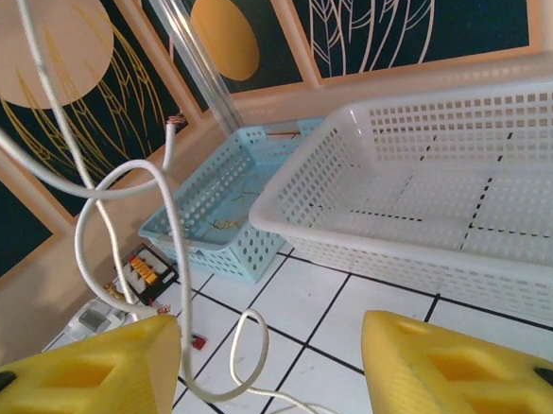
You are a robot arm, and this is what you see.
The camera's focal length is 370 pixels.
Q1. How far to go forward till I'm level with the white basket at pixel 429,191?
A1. About 36.5 centimetres along the axis.

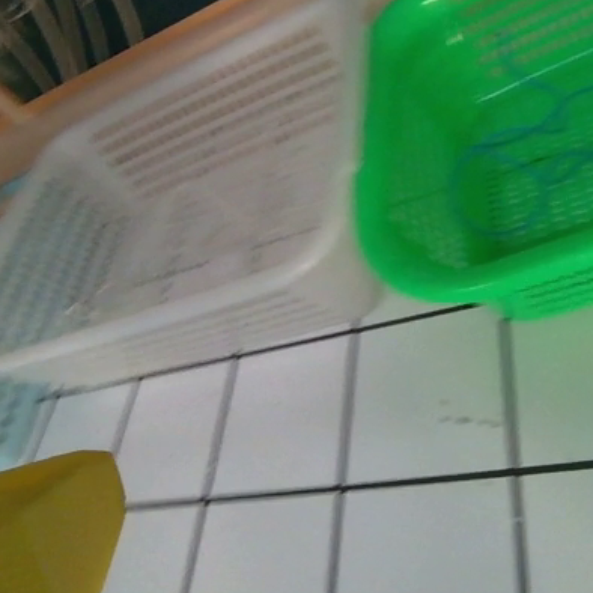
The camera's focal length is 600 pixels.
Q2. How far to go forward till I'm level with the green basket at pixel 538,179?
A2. About 29.4 centimetres along the axis.

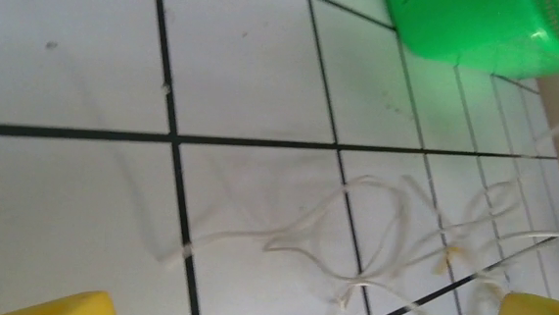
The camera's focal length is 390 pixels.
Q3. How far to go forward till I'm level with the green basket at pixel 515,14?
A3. About 17.9 centimetres along the axis.

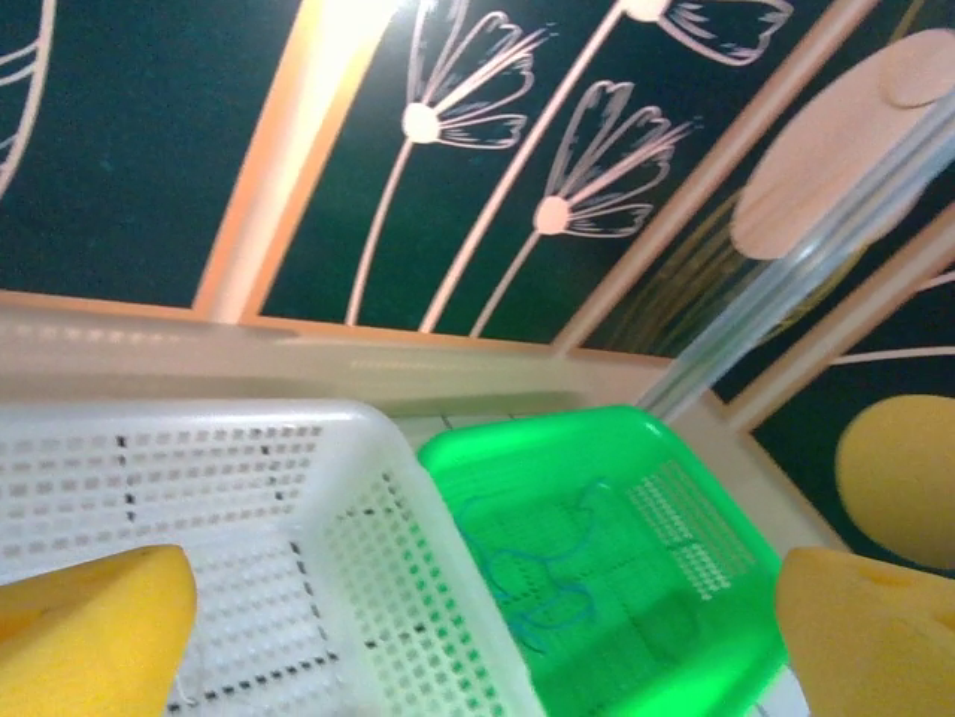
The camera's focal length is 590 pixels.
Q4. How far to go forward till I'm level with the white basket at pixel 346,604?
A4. About 21.3 centimetres along the axis.

